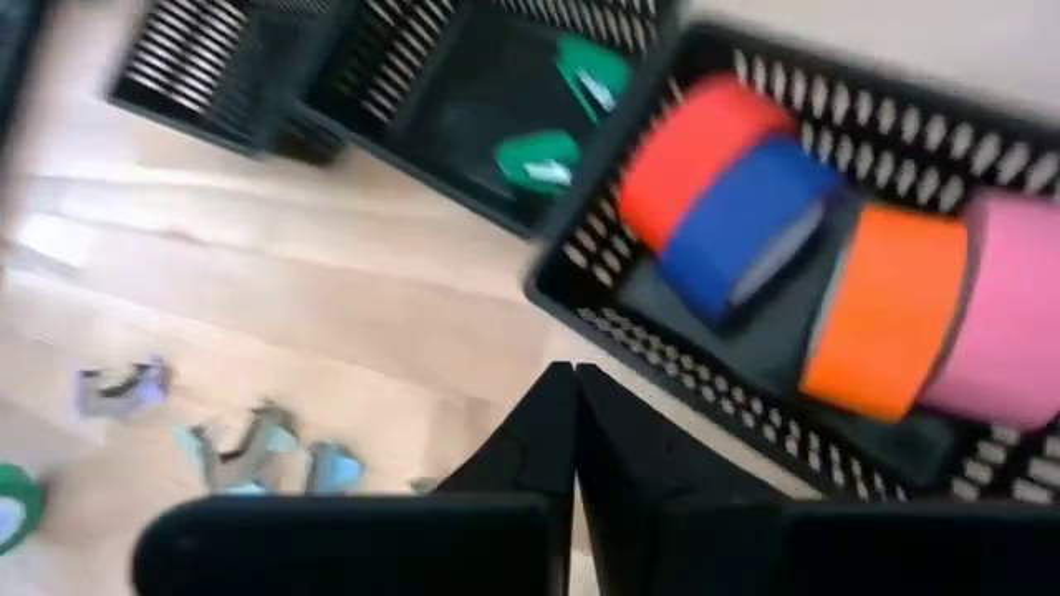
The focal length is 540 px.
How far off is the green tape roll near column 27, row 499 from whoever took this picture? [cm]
Around 34.3 cm.
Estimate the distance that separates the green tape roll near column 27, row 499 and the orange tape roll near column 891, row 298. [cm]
Around 48.1 cm.
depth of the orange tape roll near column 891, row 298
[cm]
Around 14.0 cm.
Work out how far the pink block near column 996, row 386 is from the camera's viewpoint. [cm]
Around 13.3 cm.
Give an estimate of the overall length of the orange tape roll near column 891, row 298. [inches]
Around 2.2 in.
